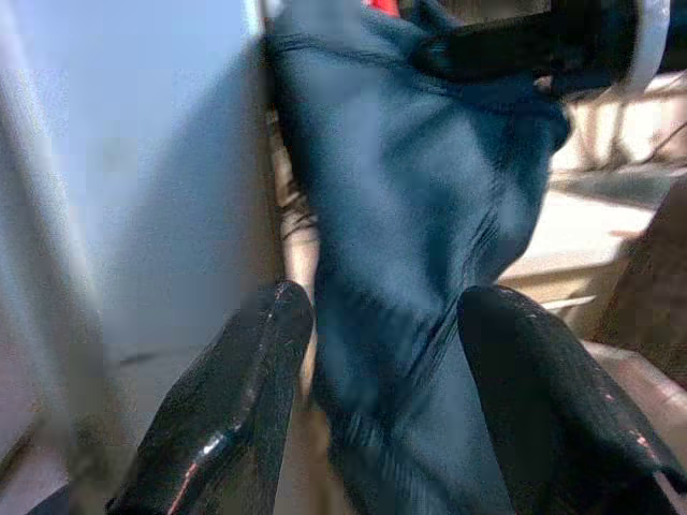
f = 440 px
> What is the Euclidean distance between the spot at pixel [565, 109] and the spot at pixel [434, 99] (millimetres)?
Approximately 78 mm.
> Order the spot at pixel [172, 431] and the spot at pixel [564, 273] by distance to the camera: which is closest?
The nearer one is the spot at pixel [172, 431].
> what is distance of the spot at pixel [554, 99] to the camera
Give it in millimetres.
Roughly 255 mm.
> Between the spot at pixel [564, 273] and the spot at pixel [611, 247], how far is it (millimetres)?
~79 mm
